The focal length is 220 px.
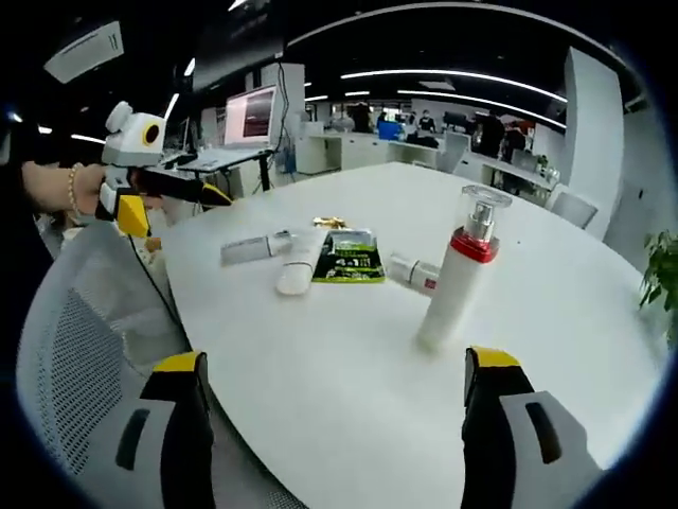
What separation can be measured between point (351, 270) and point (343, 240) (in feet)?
0.29

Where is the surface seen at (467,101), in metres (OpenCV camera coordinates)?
(3.517, -4.104, 4.145)

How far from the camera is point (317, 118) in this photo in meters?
4.90

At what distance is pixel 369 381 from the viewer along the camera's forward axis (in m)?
0.19

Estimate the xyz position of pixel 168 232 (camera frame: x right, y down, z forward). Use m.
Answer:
(-0.442, -0.060, 0.475)

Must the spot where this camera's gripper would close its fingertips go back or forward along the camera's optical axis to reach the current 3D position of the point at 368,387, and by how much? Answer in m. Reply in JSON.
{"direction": "forward", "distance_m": 0.056}

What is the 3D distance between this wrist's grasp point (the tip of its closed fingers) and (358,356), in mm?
100

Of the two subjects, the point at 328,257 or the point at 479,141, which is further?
the point at 479,141

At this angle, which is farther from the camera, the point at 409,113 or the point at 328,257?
the point at 409,113

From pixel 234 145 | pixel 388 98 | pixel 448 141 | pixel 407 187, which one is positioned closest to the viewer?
pixel 407 187

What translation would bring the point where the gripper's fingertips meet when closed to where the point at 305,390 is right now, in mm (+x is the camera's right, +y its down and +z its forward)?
(-39, 71, 54)

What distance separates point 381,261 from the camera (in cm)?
35.6

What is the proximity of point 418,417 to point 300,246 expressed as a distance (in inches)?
11.19

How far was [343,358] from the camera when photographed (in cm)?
21.3

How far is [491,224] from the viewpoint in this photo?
0.451 feet

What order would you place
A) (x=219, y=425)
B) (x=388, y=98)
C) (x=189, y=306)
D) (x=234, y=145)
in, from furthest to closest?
(x=388, y=98) > (x=234, y=145) > (x=189, y=306) > (x=219, y=425)

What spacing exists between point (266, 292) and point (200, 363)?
0.21 m

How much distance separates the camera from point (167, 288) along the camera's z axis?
302 mm

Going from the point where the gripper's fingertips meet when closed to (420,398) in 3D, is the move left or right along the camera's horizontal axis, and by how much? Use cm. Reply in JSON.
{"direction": "right", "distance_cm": 6.8}

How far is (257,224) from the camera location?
0.49 m

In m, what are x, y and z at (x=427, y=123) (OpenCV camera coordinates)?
(2.475, -3.554, 4.935)

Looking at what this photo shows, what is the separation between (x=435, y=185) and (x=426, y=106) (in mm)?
5863

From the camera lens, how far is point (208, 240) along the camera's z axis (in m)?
0.43

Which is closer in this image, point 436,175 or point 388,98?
point 436,175

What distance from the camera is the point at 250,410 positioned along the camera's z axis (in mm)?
159

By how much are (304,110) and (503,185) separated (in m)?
3.81

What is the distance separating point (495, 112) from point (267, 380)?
679.2cm
